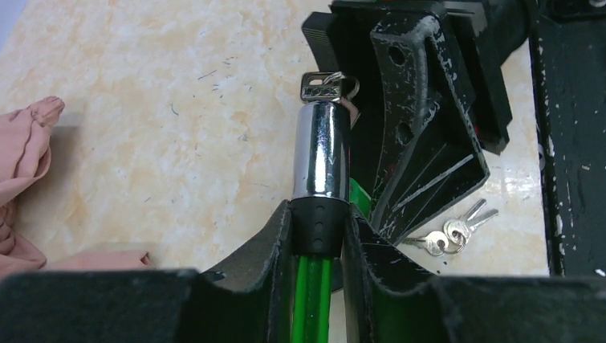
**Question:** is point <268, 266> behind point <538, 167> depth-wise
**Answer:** nope

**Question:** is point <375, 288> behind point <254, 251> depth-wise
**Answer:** nope

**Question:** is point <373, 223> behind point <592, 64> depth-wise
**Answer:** nope

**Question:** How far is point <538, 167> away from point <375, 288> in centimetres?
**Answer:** It's about 26.5 centimetres.

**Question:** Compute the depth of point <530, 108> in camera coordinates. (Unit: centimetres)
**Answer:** Depth: 28.3 centimetres.

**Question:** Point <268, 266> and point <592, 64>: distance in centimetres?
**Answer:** About 33.8 centimetres.

